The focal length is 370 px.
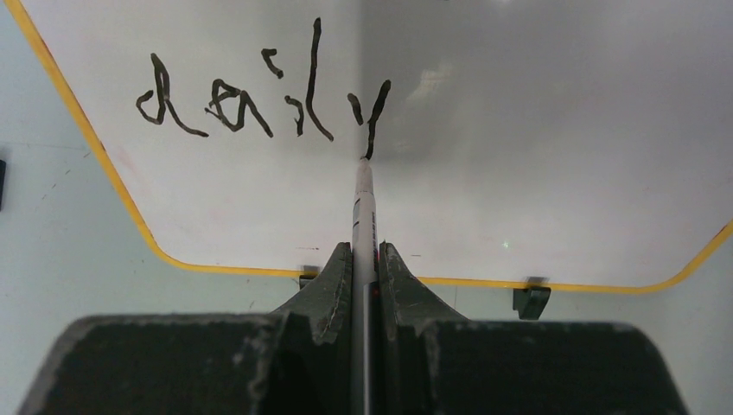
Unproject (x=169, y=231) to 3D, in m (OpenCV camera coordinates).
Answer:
(-0.125, 0.014, 0.231)

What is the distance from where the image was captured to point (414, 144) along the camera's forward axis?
0.18 metres

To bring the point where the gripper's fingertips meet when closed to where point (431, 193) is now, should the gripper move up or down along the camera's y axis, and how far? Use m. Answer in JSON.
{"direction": "up", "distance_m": 0.025}

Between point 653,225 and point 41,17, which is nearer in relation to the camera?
point 41,17

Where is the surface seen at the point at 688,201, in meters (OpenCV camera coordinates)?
(0.169, -0.004, 0.195)

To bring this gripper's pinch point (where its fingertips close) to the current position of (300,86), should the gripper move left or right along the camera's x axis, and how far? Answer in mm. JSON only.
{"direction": "left", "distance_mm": 29}

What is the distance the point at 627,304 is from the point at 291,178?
0.26 metres

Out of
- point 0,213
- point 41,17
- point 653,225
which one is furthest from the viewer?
point 0,213

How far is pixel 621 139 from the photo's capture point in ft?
0.56

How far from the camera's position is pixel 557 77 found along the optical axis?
0.502 feet

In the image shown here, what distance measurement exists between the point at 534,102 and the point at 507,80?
1.7 centimetres

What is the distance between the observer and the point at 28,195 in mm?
288

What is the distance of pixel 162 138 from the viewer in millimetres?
183

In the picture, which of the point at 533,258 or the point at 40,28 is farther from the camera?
the point at 533,258

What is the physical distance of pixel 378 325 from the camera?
9.9 cm

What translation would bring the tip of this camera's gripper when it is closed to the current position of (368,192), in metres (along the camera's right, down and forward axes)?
(0.000, -0.024, 0.015)

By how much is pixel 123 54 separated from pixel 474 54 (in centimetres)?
14.6

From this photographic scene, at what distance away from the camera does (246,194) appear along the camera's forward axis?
20.6 cm

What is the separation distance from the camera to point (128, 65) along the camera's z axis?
158mm

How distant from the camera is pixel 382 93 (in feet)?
0.53

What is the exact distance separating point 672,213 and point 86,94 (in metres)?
0.30

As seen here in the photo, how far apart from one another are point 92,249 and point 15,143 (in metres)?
0.11

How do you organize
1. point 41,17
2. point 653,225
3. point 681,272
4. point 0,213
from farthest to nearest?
point 0,213
point 681,272
point 653,225
point 41,17

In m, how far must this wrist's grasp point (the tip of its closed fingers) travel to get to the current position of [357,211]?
0.02

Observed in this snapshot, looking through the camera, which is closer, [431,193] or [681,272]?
[431,193]

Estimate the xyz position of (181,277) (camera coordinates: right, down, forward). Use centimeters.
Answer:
(-14.3, 5.2, 28.1)

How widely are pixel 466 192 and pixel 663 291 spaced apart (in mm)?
194
